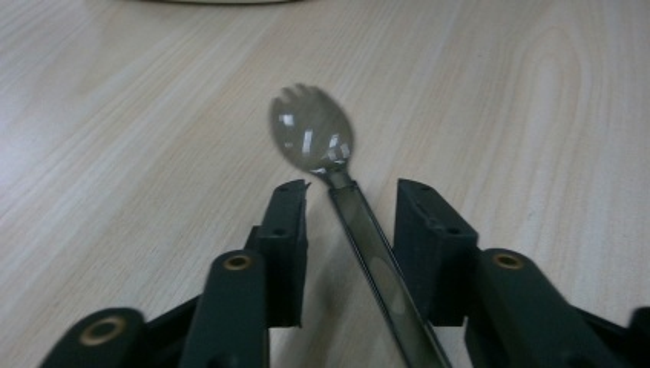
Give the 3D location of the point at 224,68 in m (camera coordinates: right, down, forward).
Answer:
(-0.046, -0.053, 0.153)

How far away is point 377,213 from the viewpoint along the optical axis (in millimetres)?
114

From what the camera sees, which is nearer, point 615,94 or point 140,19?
point 615,94

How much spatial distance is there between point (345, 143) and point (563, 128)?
0.306 ft

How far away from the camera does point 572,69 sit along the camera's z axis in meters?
0.156

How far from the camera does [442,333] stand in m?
0.086

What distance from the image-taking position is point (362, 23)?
0.168 meters

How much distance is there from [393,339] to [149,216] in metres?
0.092

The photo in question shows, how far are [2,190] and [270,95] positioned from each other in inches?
4.22

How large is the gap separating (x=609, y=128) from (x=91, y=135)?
217 millimetres

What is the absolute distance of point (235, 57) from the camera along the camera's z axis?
6.15 inches

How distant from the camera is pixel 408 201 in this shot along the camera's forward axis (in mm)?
84

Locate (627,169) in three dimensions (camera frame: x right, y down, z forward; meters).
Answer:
(0.120, -0.006, 0.131)

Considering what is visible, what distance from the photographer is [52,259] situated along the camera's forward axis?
0.111 m

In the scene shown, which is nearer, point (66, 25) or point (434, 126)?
point (434, 126)

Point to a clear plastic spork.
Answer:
(311, 129)

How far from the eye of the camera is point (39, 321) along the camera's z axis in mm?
102

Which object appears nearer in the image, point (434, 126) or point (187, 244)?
point (187, 244)
